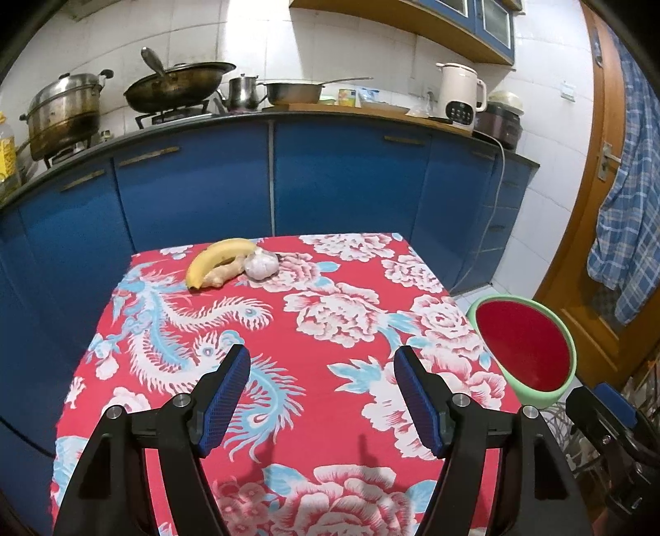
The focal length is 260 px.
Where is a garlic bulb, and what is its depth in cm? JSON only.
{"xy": [261, 264], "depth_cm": 36.9}
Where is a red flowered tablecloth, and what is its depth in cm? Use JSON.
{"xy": [330, 330], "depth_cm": 31.2}
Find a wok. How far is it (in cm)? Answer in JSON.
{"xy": [177, 87], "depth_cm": 43.2}
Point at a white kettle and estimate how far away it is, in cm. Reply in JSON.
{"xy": [458, 95], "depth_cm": 66.5}
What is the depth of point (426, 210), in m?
0.792
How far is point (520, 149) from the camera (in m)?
0.901
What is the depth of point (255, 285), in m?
0.376
